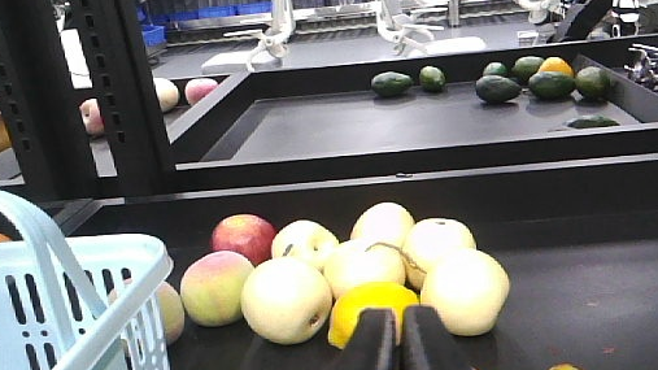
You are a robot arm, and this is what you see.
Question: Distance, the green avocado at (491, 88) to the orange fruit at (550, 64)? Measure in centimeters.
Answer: It's about 16.3 cm.

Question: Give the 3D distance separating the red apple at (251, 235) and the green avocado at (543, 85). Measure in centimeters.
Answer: I'd say 83.0 cm.

